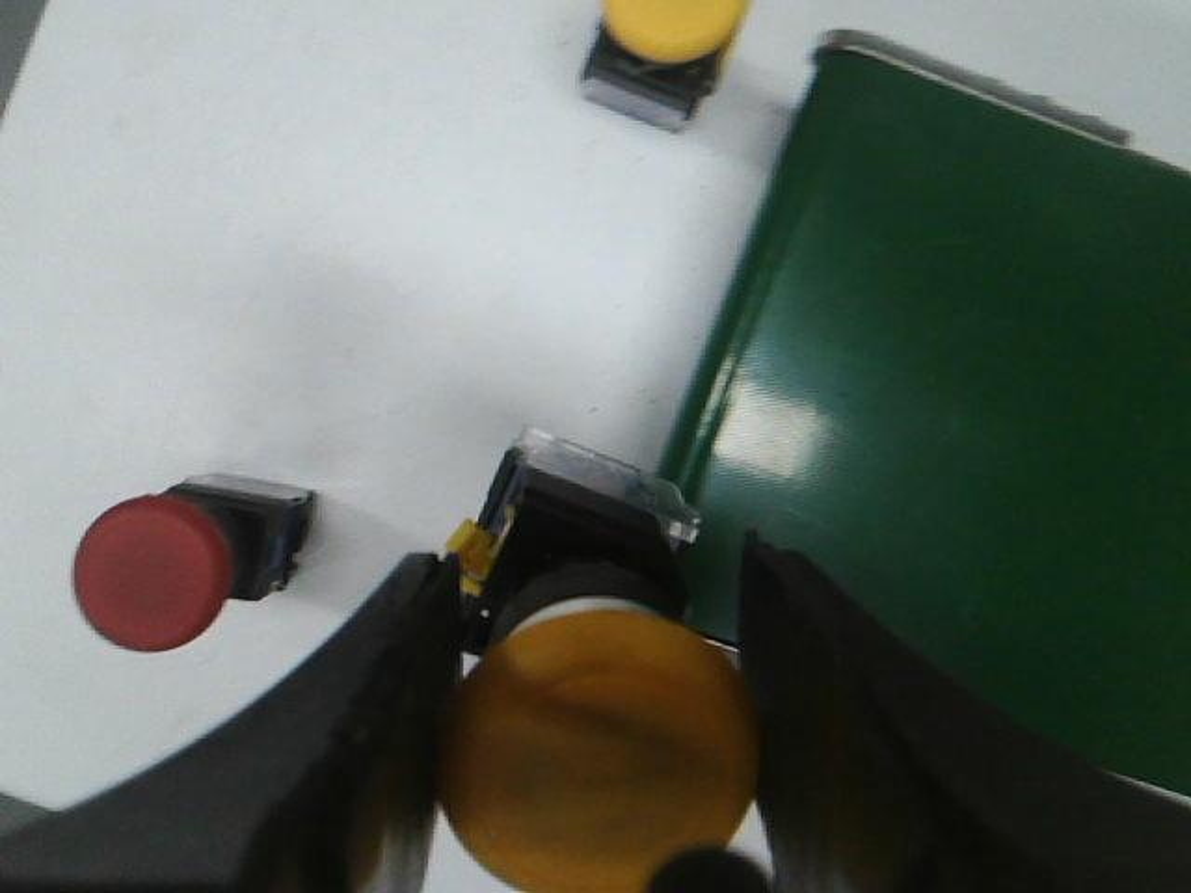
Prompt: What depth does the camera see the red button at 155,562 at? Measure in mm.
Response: About 227 mm

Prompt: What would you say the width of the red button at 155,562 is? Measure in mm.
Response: About 38 mm

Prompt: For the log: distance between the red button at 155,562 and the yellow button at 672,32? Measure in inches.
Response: About 7.2 in

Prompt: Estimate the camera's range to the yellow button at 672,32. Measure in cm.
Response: About 22.6 cm

